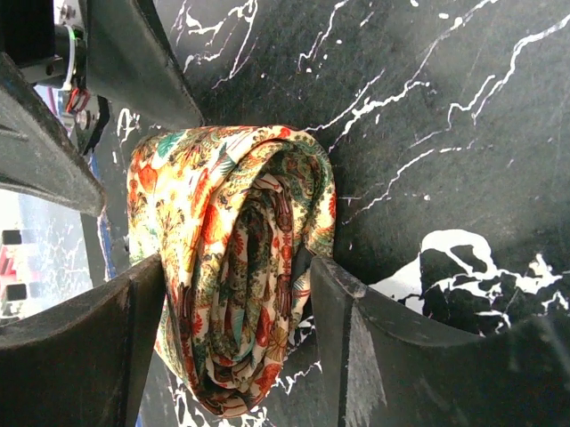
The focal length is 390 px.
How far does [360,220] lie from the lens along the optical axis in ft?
0.468

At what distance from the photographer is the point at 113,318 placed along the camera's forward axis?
88 millimetres

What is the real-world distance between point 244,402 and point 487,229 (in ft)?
0.327

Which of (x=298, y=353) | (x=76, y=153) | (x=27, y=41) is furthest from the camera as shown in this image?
(x=27, y=41)

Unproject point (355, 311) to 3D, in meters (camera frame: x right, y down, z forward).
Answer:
(0.016, 0.022, 0.088)

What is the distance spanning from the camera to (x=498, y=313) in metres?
0.110

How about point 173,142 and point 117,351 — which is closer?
point 117,351

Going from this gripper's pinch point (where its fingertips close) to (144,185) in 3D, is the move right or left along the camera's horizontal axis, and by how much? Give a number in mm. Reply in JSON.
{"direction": "left", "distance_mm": 37}

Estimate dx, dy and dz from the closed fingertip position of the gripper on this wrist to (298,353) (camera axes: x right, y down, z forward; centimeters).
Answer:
(2.5, 4.1, 1.6)

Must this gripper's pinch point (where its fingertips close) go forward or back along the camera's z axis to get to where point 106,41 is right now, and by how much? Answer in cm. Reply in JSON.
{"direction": "forward", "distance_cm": 4.3}

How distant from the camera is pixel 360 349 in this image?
0.079 metres

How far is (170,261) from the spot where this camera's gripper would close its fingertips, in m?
0.031

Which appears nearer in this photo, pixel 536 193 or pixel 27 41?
pixel 536 193

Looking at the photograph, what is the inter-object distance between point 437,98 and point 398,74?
17 mm

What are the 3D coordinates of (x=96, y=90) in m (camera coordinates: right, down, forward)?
(-0.107, -0.070, 0.211)

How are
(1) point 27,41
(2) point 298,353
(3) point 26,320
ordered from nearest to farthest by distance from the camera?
(3) point 26,320 → (2) point 298,353 → (1) point 27,41

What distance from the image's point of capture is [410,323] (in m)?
0.080

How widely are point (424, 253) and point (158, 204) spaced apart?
0.092 metres

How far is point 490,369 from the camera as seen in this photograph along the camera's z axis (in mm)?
43

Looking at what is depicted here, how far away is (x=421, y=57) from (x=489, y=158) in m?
0.040

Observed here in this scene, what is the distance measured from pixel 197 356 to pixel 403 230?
3.10 inches

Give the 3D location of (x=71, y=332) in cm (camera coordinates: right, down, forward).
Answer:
(-4.1, 2.3, 7.1)

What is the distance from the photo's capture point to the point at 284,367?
0.171 meters

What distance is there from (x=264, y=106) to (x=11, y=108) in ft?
0.334

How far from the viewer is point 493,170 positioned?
0.365 feet

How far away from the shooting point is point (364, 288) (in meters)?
0.106

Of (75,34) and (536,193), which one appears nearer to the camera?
(536,193)
